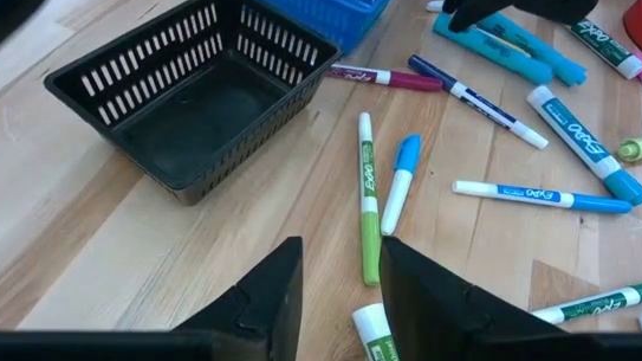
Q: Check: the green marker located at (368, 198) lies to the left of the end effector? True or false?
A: False.
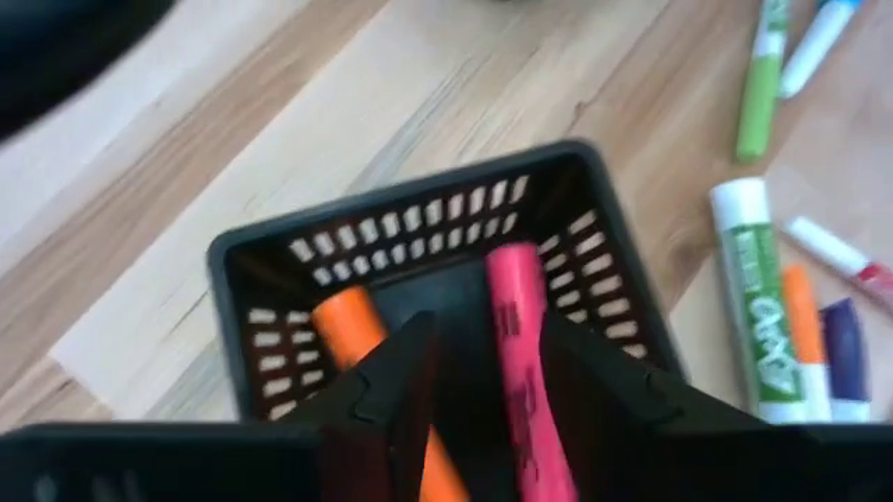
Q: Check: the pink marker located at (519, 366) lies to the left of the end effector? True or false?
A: False.
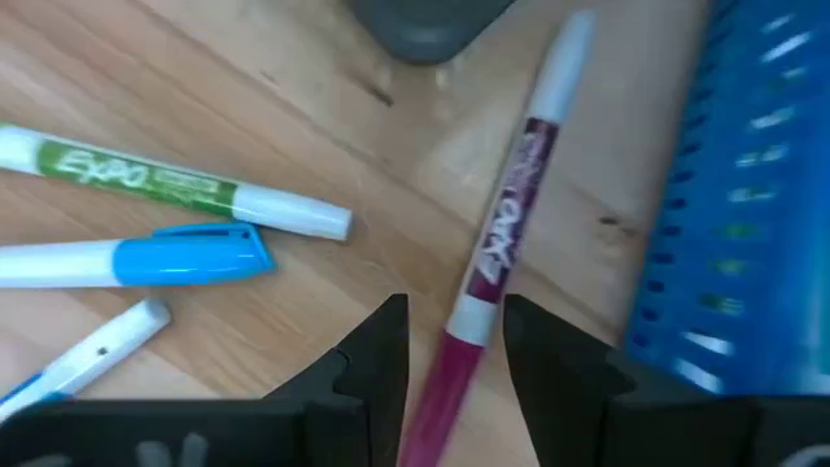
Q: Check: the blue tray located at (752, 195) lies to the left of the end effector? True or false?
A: False.
